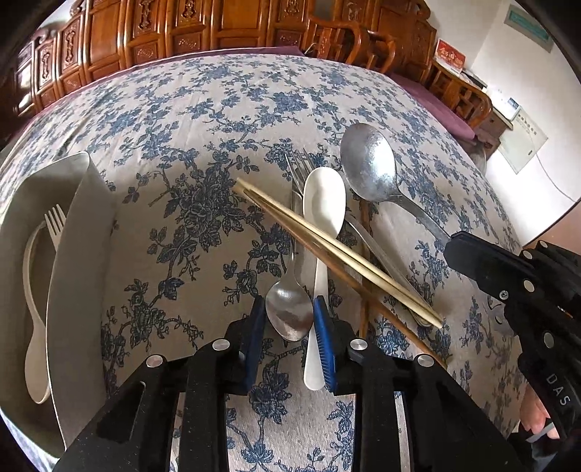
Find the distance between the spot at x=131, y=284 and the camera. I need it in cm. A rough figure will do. 12 centimetres.
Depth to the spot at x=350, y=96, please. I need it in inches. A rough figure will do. 12 inches.
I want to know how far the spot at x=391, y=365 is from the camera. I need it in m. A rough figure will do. 0.06 metres.
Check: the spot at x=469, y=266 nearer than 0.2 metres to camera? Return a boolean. True
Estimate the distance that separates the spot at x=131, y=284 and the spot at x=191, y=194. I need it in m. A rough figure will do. 0.08 metres.
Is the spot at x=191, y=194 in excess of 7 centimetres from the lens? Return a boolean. True
